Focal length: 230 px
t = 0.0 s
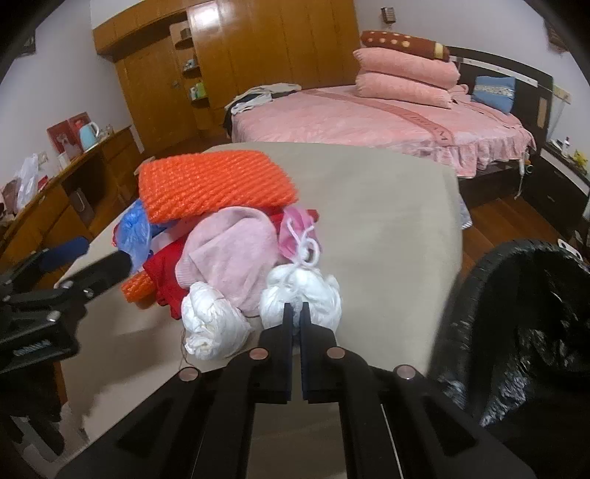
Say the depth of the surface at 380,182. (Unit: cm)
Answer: approximately 29.3 centimetres
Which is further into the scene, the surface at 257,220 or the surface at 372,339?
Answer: the surface at 257,220
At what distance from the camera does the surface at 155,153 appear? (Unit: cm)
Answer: approximately 294.0 centimetres
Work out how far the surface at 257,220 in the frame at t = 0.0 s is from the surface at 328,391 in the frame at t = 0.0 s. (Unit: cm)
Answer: approximately 15.2 centimetres
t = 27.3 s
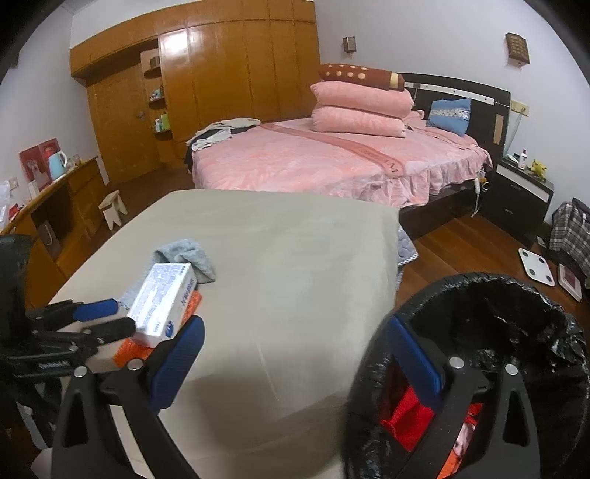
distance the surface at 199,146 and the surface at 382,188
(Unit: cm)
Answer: approximately 119.4 centimetres
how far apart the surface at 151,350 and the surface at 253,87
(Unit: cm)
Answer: approximately 338.1 centimetres
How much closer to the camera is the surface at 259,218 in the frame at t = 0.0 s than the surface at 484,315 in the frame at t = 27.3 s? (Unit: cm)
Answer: 3.3 centimetres
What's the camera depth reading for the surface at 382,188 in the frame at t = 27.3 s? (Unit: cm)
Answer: approximately 80.3 centimetres
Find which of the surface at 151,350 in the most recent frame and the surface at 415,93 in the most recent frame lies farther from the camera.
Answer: the surface at 415,93 in the most recent frame
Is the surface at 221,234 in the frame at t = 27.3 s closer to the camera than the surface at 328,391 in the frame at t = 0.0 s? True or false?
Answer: false
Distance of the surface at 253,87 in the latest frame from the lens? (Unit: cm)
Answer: approximately 252.6 centimetres
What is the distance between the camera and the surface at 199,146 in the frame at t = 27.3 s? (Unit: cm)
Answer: approximately 130.9 centimetres
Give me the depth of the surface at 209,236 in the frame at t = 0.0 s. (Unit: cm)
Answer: approximately 18.0 centimetres
